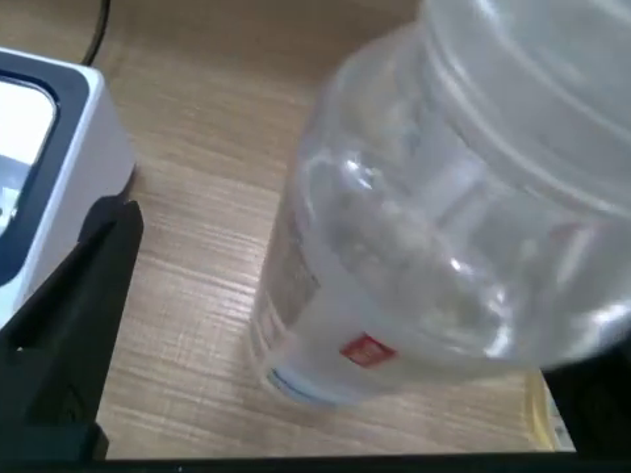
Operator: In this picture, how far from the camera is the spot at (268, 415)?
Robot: 192 mm.
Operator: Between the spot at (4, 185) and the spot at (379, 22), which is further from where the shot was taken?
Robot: The spot at (379, 22).
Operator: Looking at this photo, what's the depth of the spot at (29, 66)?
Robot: 163 mm.
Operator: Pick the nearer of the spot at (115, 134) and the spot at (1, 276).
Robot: The spot at (1, 276).
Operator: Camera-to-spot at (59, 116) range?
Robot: 160 mm.
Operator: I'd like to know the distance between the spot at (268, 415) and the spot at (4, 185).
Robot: 145 mm.
